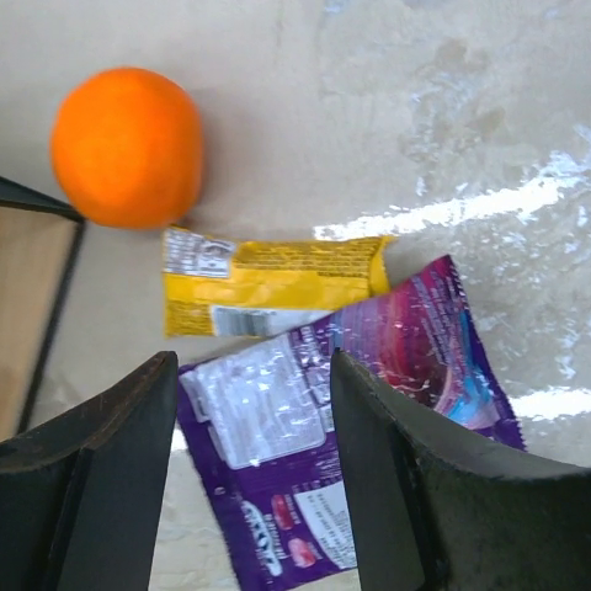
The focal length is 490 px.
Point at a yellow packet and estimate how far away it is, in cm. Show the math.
Location: (228, 288)
Edges: (164, 281), (387, 281)
Size in pixels = 387 - 164 = 223 px
Real size ≈ 11.4 cm
Distance from the camera = focal length * real size / size in pixels = 490 * 11.4 / 223 = 25.0 cm
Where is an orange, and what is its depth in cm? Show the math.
Location: (127, 136)
Edges: (126, 68), (126, 227)
Size in pixels = 227 - 68 = 159 px
Real size ≈ 6.9 cm
Distance from the camera = focal length * real size / size in pixels = 490 * 6.9 / 159 = 21.3 cm
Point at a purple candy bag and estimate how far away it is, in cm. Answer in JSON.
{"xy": [255, 421], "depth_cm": 24.6}
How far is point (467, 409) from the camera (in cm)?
20.1
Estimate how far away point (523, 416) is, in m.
0.233
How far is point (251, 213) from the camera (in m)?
0.262
